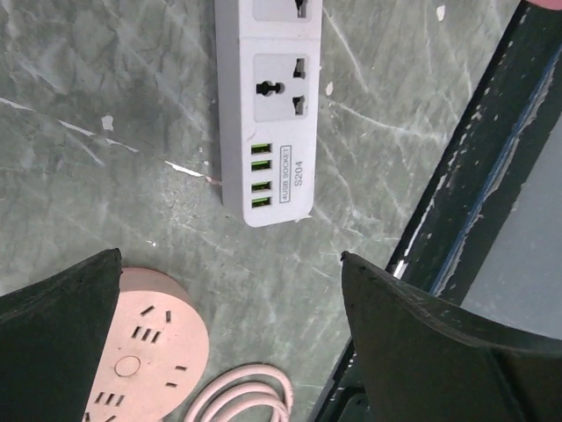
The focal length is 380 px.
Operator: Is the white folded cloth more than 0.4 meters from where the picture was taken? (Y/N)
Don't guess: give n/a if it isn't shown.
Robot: n/a
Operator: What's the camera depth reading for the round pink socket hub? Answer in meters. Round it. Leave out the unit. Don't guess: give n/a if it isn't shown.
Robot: 0.21
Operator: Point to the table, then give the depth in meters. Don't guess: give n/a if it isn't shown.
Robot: column 230, row 259, 0.26 meters
